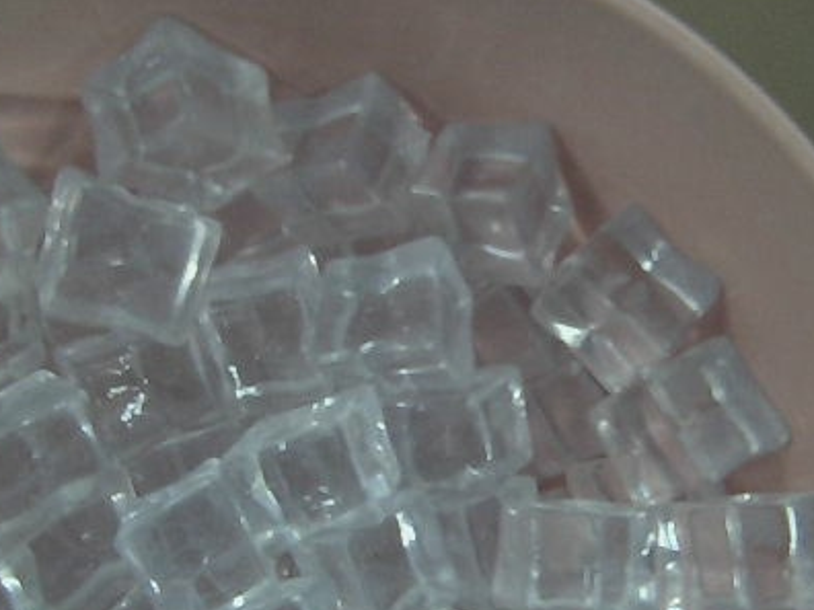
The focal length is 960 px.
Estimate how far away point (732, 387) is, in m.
0.191
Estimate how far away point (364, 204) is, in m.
0.185
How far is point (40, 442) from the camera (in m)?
0.174
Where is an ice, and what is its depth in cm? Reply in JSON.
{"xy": [627, 294], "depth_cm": 19.2}
